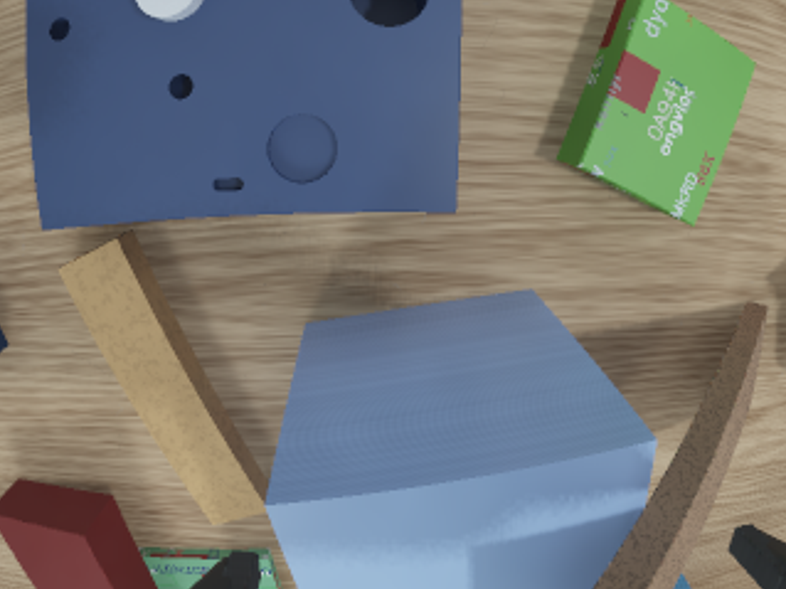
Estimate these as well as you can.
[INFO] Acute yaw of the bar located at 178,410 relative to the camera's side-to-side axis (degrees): 71
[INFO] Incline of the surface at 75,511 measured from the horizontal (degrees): 90
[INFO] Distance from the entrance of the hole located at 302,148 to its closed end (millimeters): 4
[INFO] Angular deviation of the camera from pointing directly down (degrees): 20
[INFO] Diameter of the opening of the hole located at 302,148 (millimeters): 23
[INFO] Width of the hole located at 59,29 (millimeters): 9
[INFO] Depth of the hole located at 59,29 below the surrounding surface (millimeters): 11
